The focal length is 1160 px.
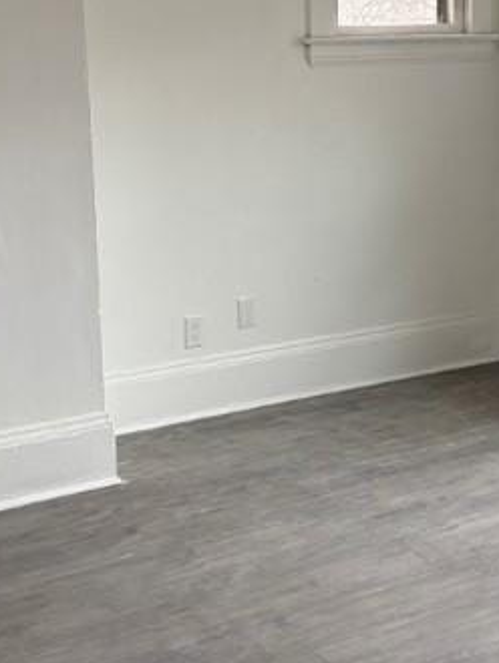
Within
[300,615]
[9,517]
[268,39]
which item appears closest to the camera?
[300,615]

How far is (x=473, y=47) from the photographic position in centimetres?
500

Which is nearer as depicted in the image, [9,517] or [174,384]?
[9,517]

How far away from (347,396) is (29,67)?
2.02 meters

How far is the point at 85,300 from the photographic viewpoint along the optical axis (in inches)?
151

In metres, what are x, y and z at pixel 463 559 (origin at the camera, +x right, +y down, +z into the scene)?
(0.61, 0.64, 3.34)

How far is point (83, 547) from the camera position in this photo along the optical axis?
3490mm

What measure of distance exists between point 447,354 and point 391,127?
107 centimetres

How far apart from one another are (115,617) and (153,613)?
98 mm

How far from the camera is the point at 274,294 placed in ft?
15.6

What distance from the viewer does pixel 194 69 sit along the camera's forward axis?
14.4 ft

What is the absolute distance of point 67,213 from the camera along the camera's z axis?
3.75m

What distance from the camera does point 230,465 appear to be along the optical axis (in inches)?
162

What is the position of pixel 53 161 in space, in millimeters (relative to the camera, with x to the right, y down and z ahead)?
(-628, -546, 3691)

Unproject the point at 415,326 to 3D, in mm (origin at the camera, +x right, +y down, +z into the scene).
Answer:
(733, -26, 5132)

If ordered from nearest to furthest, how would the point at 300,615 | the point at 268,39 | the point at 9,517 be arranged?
the point at 300,615
the point at 9,517
the point at 268,39

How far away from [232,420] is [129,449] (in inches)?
18.8

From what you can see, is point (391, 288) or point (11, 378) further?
point (391, 288)

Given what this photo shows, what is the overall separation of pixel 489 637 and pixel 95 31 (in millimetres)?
2498

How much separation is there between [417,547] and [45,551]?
108 centimetres

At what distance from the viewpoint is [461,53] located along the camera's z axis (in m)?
4.99

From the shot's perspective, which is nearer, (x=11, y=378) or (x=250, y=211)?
(x=11, y=378)

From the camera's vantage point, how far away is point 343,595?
3152 millimetres
